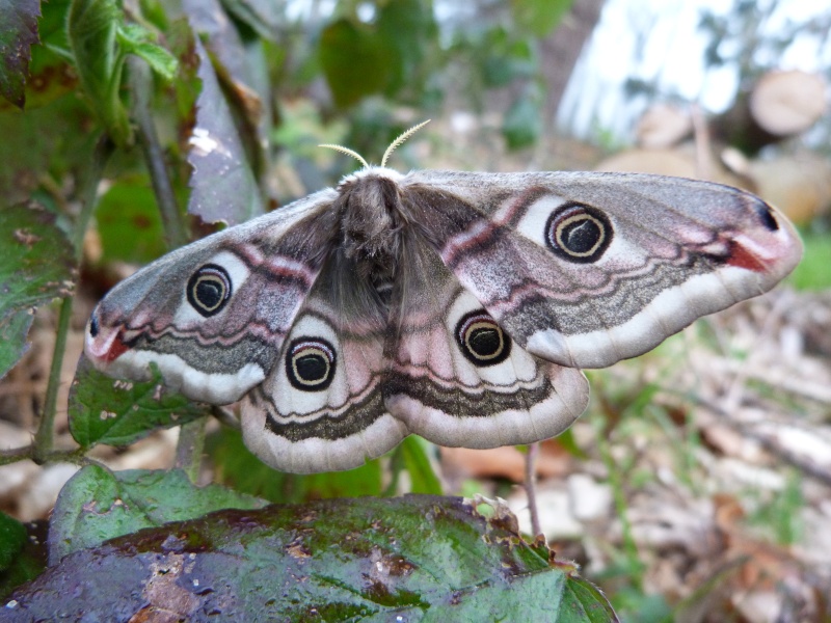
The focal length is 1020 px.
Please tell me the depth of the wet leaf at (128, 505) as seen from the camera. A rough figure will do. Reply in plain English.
By my estimate, the wet leaf at (128, 505) is 0.09 metres from the camera.

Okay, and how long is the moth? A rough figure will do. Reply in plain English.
Lengthwise, the moth comes in at around 0.07 metres.

